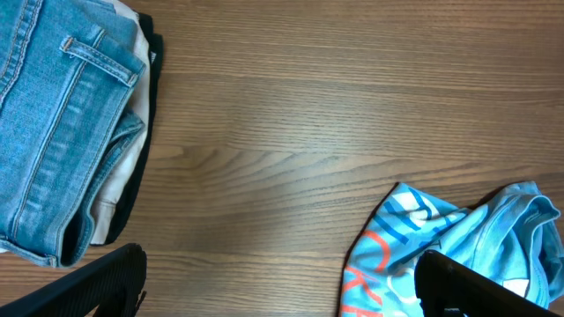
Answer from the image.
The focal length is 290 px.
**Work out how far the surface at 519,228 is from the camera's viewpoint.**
Around 13.0 inches.

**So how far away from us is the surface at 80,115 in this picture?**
It's about 8.2 inches away.

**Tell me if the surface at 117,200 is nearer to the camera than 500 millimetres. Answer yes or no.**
Yes

